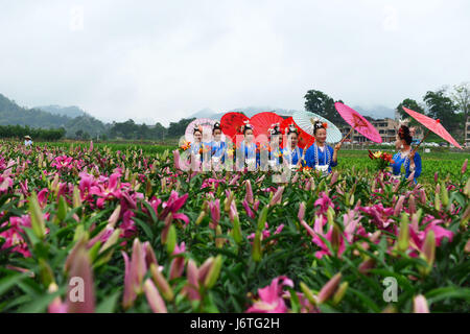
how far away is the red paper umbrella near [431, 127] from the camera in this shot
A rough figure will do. about 4.6 m
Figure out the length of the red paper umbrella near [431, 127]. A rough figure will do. about 0.8 m
